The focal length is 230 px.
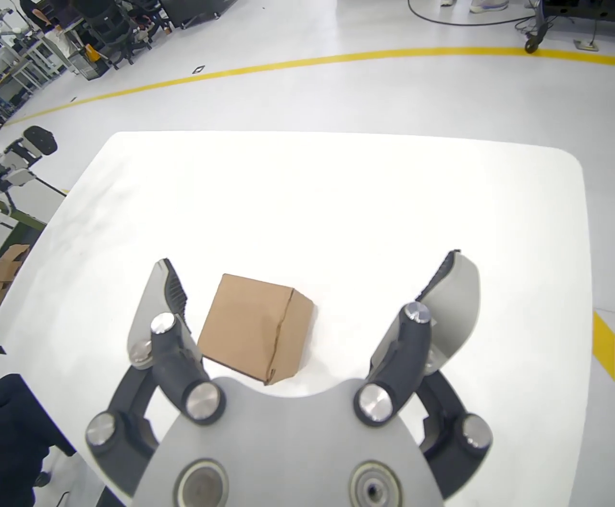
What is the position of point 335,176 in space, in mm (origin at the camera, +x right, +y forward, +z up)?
(56, 354, 103)

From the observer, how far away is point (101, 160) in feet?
1.983

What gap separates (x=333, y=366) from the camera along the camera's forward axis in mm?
246

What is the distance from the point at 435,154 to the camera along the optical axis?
317 mm

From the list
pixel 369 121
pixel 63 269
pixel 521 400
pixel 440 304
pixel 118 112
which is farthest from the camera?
pixel 118 112

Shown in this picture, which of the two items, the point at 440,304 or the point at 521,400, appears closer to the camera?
the point at 440,304

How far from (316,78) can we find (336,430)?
6.336 ft

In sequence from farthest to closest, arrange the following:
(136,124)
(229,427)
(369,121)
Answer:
1. (136,124)
2. (369,121)
3. (229,427)

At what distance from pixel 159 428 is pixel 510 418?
388mm

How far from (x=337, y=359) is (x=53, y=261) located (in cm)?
63.8

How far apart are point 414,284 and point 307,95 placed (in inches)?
63.94

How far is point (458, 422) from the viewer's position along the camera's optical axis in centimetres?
6.4

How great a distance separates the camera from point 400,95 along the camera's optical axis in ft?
4.145

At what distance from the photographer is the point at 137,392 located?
0.241ft

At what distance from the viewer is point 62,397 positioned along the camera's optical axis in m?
0.329

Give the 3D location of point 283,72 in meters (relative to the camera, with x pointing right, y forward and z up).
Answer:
(-0.121, 1.732, 1.327)

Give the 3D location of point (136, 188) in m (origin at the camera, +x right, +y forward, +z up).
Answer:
(-0.359, 0.495, 0.119)

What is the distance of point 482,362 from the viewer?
0.678 ft

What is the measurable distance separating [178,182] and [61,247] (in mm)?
323

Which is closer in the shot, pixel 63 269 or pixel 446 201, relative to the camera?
pixel 446 201

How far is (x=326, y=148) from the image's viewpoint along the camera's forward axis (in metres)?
0.382

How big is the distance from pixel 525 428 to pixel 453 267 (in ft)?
0.754

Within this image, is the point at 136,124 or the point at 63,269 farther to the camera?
the point at 136,124
